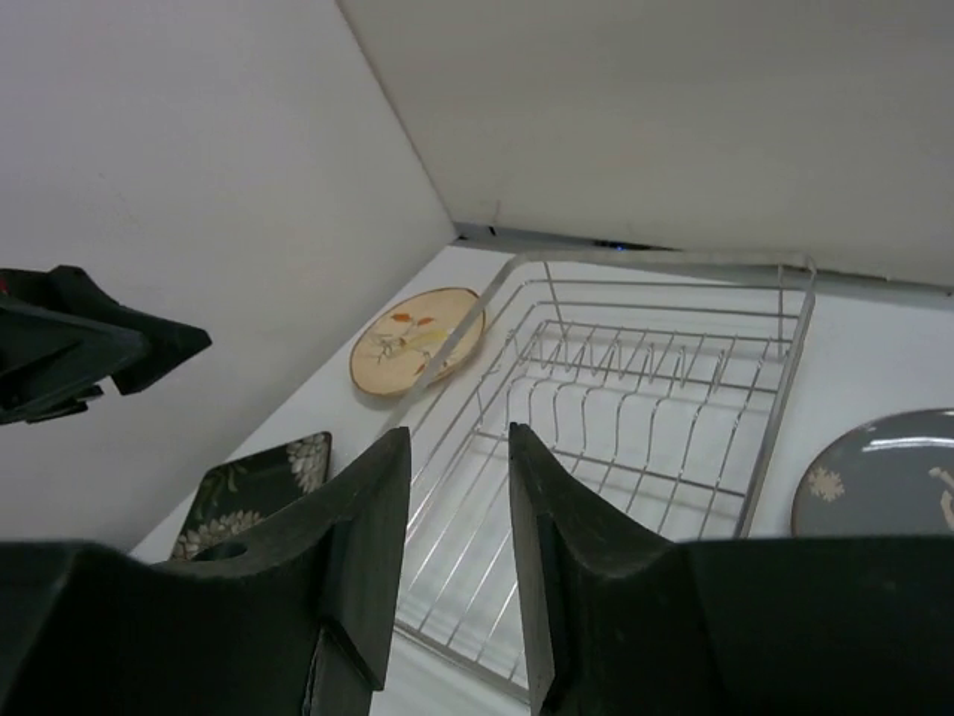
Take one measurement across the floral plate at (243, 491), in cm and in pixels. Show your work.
Physical size ≈ 19.1 cm
Edge pixels: (185, 522), (329, 446)
Size in pixels = √((329 - 185)² + (522 - 446)²) = 163 px
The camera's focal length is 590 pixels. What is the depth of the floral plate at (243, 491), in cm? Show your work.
Distance from the camera = focal length × physical size / size in pixels = 590 × 19.1 / 163 = 69.1 cm
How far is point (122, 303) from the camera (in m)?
0.704
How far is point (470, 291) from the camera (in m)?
0.820
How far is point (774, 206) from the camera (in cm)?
61.3
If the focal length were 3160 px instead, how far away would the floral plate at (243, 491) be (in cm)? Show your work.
Distance from the camera = focal length × physical size / size in pixels = 3160 × 19.1 / 163 = 370.3 cm
